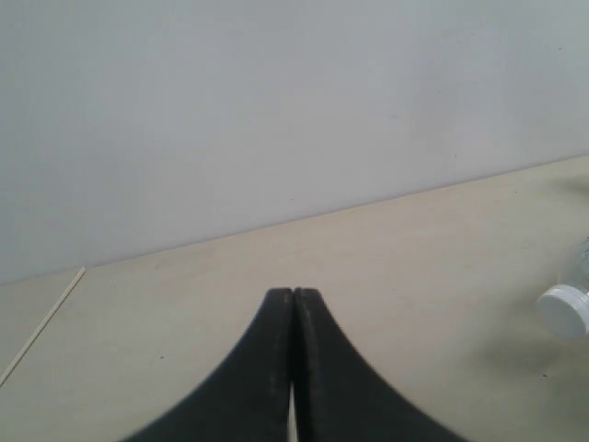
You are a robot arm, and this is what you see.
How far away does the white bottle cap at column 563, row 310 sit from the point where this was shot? around 311 millimeters
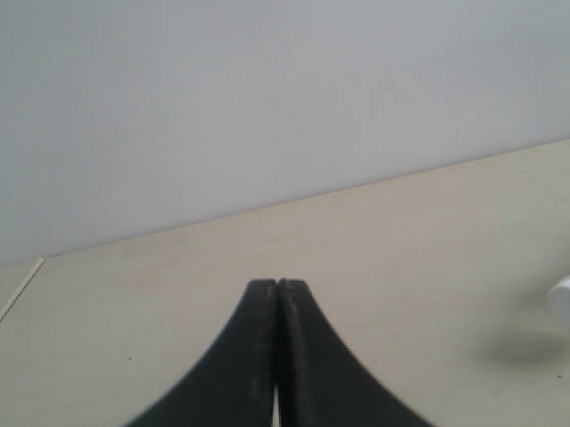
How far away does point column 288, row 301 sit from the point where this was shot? around 104 millimeters
